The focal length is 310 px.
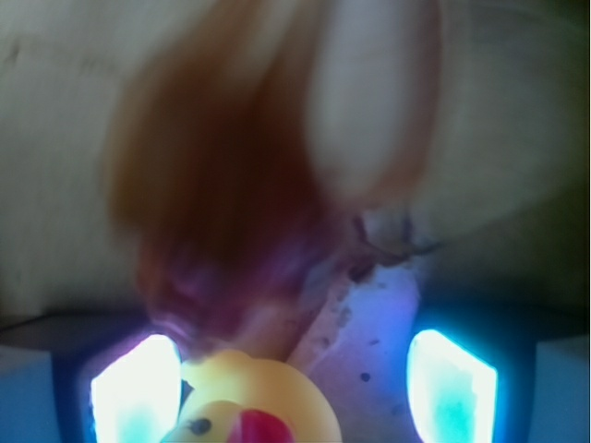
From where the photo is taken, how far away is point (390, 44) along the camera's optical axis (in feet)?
0.16

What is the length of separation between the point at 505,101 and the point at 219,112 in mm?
51

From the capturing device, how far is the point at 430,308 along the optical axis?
0.198 ft

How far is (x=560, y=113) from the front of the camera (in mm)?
51

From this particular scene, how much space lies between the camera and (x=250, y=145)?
0.173 feet

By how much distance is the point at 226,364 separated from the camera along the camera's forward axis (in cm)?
6.3

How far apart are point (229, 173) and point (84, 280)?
35mm

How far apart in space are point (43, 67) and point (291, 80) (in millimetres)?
43

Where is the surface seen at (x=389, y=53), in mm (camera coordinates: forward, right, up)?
(50, 18, 29)

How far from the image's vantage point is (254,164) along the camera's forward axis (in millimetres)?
54

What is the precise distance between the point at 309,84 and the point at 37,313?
6.8cm

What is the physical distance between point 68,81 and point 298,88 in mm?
39

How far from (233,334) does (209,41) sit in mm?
54

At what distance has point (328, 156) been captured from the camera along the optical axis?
54 mm

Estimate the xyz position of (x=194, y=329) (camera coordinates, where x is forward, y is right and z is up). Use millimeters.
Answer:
(62, -18, -21)

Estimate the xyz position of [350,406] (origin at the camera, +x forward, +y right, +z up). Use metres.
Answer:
(0.064, 0.015, -0.039)

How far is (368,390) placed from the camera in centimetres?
6.4

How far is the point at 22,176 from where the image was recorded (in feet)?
0.17
